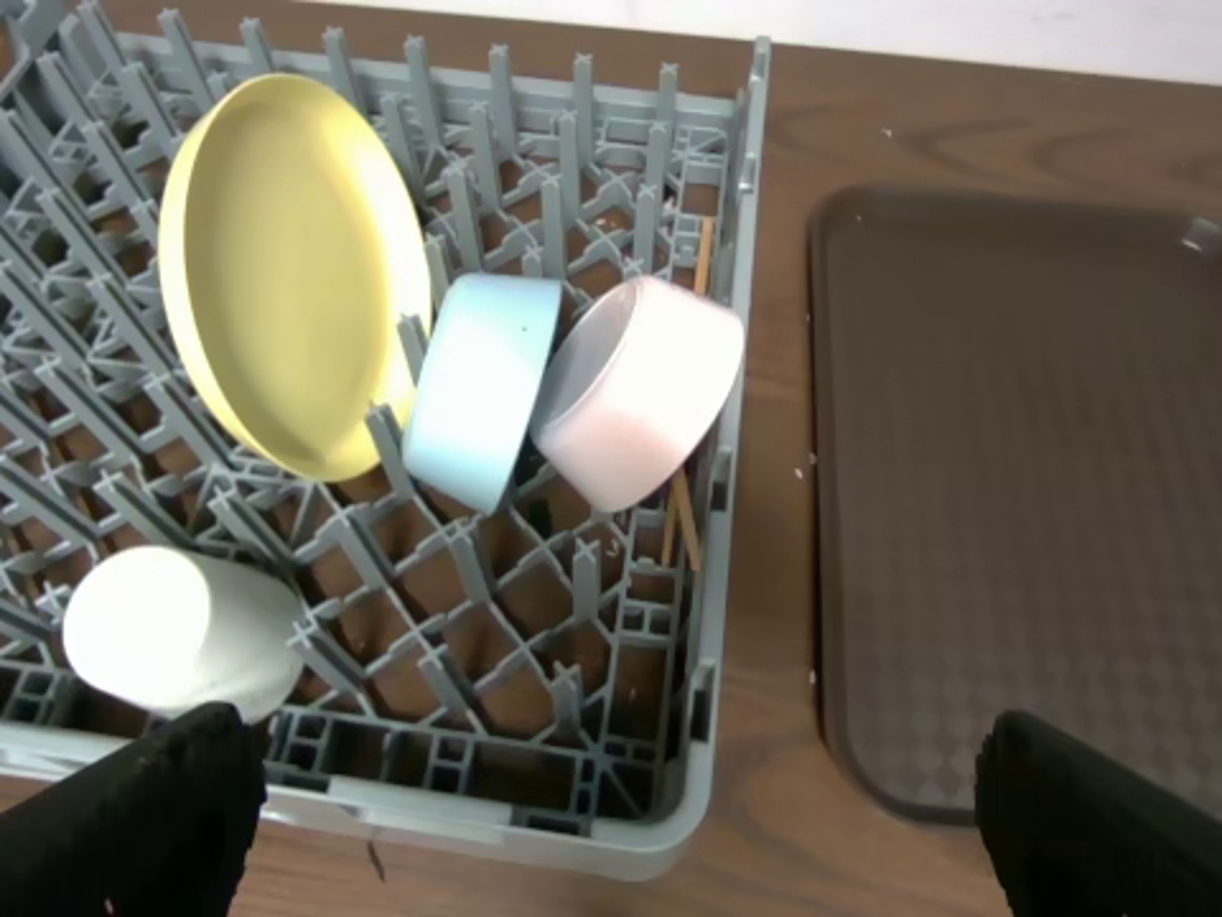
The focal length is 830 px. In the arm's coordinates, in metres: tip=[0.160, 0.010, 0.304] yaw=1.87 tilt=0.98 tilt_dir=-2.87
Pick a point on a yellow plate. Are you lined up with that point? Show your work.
Yellow plate: at (291, 243)
Going straight down, the gripper lands at: (589, 884)
Error right in the image: about -0.148 m
Error up in the image: about 0.264 m
Image right, in the arm's axes = (cos(yaw), sin(yaw)) = (cos(1.87), sin(1.87)) = (-0.295, 0.956)
Image up, in the arm's axes = (-sin(yaw), cos(yaw)) = (-0.956, -0.295)
Move = error right * image right + error up * image up = -0.148 * (-0.295, 0.956) + 0.264 * (-0.956, -0.295) = (-0.209, -0.219) m
New position = tip + move = (0.160, 0.010) + (-0.209, -0.219) = (-0.049, -0.209) m
Length of the move = sqrt((-0.209)^2 + (-0.219)^2) = 0.303 m
Lined up (within 0.02 m)? 0.303 >= 0.02, so no
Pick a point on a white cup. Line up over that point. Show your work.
White cup: at (179, 622)
Going straight down, the gripper lands at: (589, 884)
Error right in the image: about -0.161 m
Error up in the image: about 0.084 m
Image right, in the arm's axes = (cos(yaw), sin(yaw)) = (cos(1.87), sin(1.87)) = (-0.295, 0.956)
Image up, in the arm's axes = (-sin(yaw), cos(yaw)) = (-0.956, -0.295)
Move = error right * image right + error up * image up = -0.161 * (-0.295, 0.956) + 0.084 * (-0.956, -0.295) = (-0.033, -0.179) m
New position = tip + move = (0.160, 0.010) + (-0.033, -0.179) = (0.127, -0.169) m
Length of the move = sqrt((-0.033)^2 + (-0.179)^2) = 0.182 m
Already lined up (within 0.02 m)? 0.182 >= 0.02, so no
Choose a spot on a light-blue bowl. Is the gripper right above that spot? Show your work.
Light-blue bowl: at (500, 309)
Going straight down, the gripper lands at: (589, 884)
Error right in the image: about -0.044 m
Error up in the image: about 0.214 m
Image right, in the arm's axes = (cos(yaw), sin(yaw)) = (cos(1.87), sin(1.87)) = (-0.295, 0.956)
Image up, in the arm's axes = (-sin(yaw), cos(yaw)) = (-0.956, -0.295)
Move = error right * image right + error up * image up = -0.044 * (-0.295, 0.956) + 0.214 * (-0.956, -0.295) = (-0.192, -0.105) m
New position = tip + move = (0.160, 0.010) + (-0.192, -0.105) = (-0.032, -0.095) m
Length of the move = sqrt((-0.192)^2 + (-0.105)^2) = 0.219 m
Lined up (within 0.02 m)? 0.219 >= 0.02, so no
